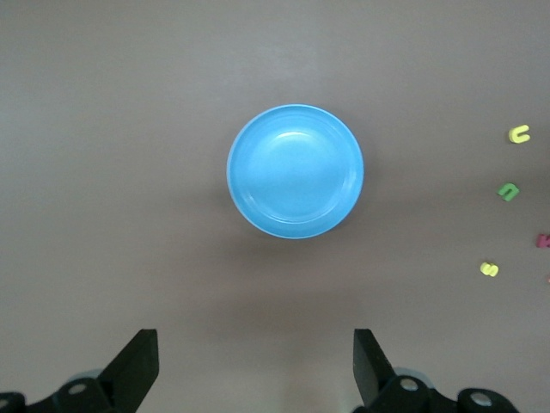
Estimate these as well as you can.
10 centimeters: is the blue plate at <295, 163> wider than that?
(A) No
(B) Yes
(B) Yes
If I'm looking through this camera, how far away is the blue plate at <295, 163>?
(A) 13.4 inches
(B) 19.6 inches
(B) 19.6 inches
